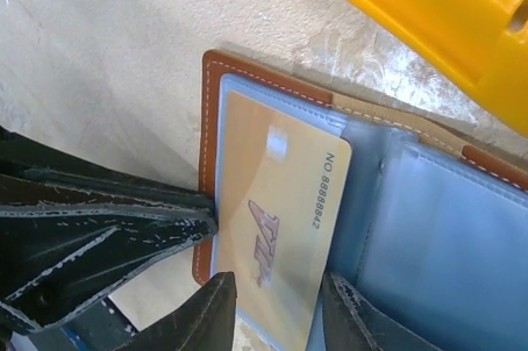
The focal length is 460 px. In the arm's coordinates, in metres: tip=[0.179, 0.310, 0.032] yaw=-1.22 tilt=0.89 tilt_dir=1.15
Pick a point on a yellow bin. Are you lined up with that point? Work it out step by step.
Yellow bin: at (525, 22)
Going straight down, the gripper lands at: (293, 274)
Error right in the picture: about 0.072 m
Error up in the picture: about 0.071 m
Picture right, in the arm's axes = (cos(yaw), sin(yaw)) = (cos(-1.22), sin(-1.22)) = (0.344, -0.939)
Picture up, in the arm's axes = (-sin(yaw), cos(yaw)) = (0.939, 0.344)
Move = error right * picture right + error up * picture up = 0.072 * (0.344, -0.939) + 0.071 * (0.939, 0.344) = (0.091, -0.043) m
Target = tip + move = (0.179, 0.310) + (0.091, -0.043) = (0.270, 0.267) m
Distance to move = sqrt(0.091^2 + (-0.043)^2) = 0.101 m
Lined up (within 0.02 m)? 0.101 >= 0.02, so no
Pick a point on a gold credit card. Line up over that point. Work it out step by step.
Gold credit card: at (283, 171)
Going straight down, the gripper lands at: (293, 274)
Error right in the picture: about -0.002 m
Error up in the picture: about 0.036 m
Picture right, in the arm's axes = (cos(yaw), sin(yaw)) = (cos(-1.22), sin(-1.22)) = (0.344, -0.939)
Picture up, in the arm's axes = (-sin(yaw), cos(yaw)) = (0.939, 0.344)
Move = error right * picture right + error up * picture up = -0.002 * (0.344, -0.939) + 0.036 * (0.939, 0.344) = (0.033, 0.014) m
Target = tip + move = (0.179, 0.310) + (0.033, 0.014) = (0.212, 0.324) m
Distance to move = sqrt(0.033^2 + 0.014^2) = 0.036 m
Lined up before the move (within 0.02 m)? 0.036 >= 0.02, so no
